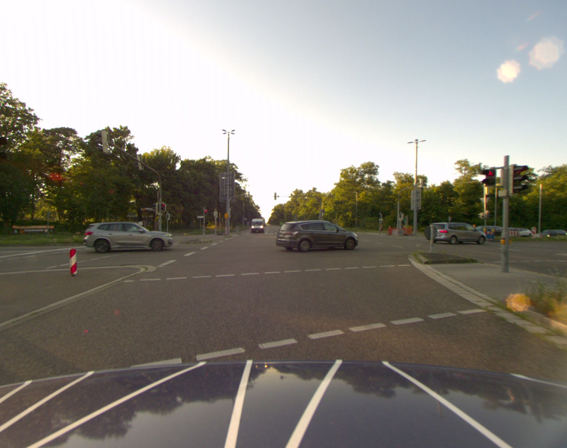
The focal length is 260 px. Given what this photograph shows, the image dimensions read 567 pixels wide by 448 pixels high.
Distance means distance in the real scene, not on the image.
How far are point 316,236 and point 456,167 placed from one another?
273ft

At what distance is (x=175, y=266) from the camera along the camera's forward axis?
969 cm

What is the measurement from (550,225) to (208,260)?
265 feet

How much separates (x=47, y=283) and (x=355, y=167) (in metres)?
79.9

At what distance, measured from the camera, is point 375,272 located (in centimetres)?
903

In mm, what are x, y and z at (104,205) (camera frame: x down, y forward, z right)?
(-2372, 31842, -23597)

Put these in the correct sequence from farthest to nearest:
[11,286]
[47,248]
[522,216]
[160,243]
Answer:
[522,216], [47,248], [160,243], [11,286]

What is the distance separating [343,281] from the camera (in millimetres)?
7605

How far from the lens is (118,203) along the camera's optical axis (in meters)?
35.8

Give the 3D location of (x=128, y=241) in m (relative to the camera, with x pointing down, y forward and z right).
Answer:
(0.92, 12.84, -8.17)

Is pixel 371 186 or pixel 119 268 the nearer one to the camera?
pixel 119 268

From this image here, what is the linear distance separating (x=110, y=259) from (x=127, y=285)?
5984 mm

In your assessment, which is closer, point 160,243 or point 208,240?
point 160,243

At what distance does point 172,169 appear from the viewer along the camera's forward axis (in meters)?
45.0

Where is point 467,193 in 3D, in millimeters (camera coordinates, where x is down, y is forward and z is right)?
(-7009, 68217, 42081)

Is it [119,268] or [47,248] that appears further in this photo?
[47,248]

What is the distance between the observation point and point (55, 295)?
18.3 feet

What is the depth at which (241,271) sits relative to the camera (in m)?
9.06

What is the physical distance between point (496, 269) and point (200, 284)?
10250 mm

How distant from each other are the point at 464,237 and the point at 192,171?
151 ft

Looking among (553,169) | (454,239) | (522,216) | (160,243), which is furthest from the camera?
(553,169)

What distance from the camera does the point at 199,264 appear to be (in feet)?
33.6

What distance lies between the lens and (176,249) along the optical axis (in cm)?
1529
